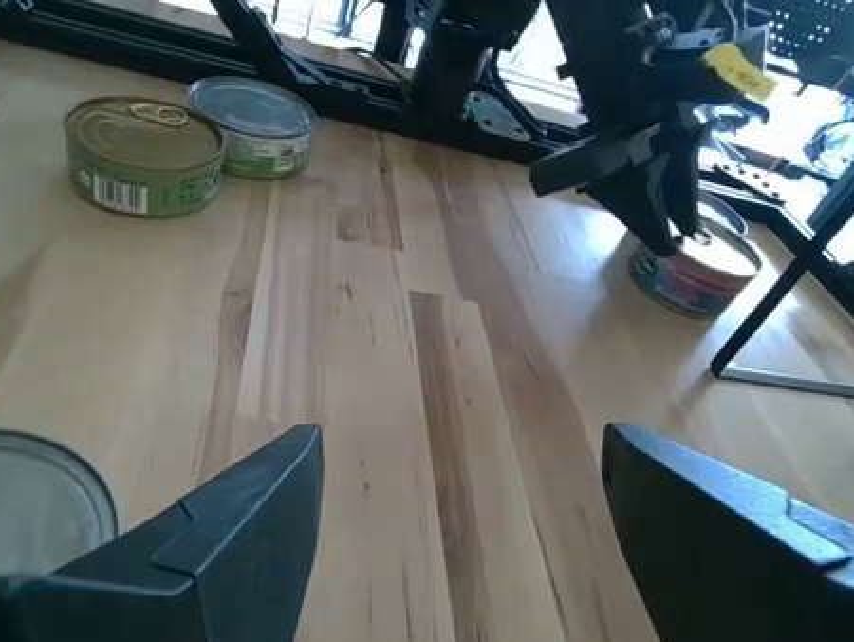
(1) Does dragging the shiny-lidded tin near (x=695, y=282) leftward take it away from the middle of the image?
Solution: no
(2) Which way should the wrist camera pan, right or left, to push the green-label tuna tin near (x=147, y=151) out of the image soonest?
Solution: right
